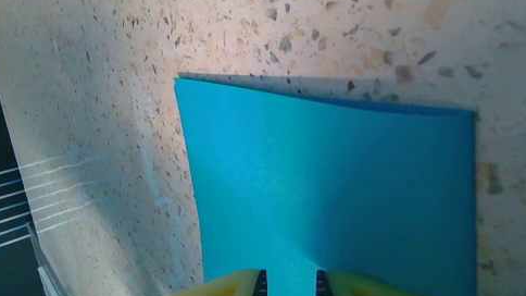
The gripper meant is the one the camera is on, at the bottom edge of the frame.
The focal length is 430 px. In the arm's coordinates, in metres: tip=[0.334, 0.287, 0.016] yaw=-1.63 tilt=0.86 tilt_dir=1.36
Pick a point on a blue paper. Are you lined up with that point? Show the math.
Blue paper: pixel (310, 184)
Going straight down, the gripper lands at: (318, 274)
Offset right in the picture ≈ -0.002 m
Offset up in the picture ≈ 0.022 m
Picture right, in the arm's axes = (cos(yaw), sin(yaw)) = (cos(-1.63), sin(-1.63)) = (-0.059, -0.998)
Picture up, in the arm's axes = (-sin(yaw), cos(yaw)) = (0.998, -0.059)
Move = offset right × picture right + offset up × picture up = -0.002 × (-0.059, -0.998) + 0.022 × (0.998, -0.059) = (0.022, 0.001) m
Goal = tip + move = (0.334, 0.287) + (0.022, 0.001) = (0.356, 0.288) m
Length of the move = √(0.022² + 0.001²) = 0.022 m
Lined up (within 0.02 m)? 0.022 ≥ 0.02, so no
